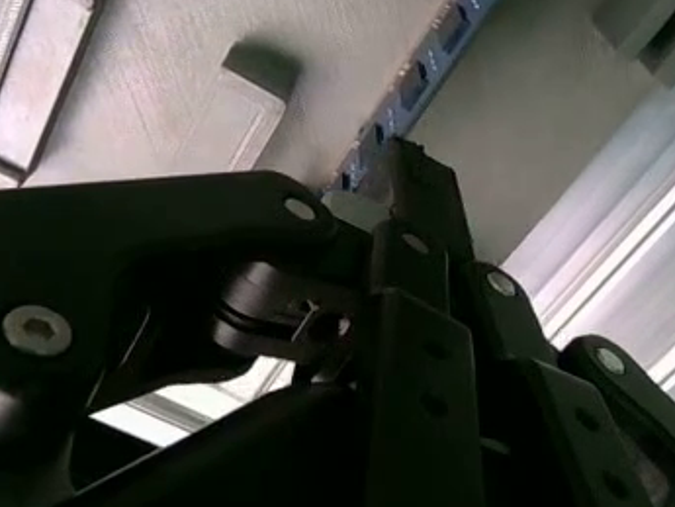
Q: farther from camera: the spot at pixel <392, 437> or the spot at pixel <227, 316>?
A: spot at pixel <227, 316>
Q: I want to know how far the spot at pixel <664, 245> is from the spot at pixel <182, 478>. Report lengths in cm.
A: 17.5
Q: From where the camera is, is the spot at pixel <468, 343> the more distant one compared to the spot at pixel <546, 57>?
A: nope
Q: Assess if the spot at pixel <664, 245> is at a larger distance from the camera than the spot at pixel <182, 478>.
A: yep
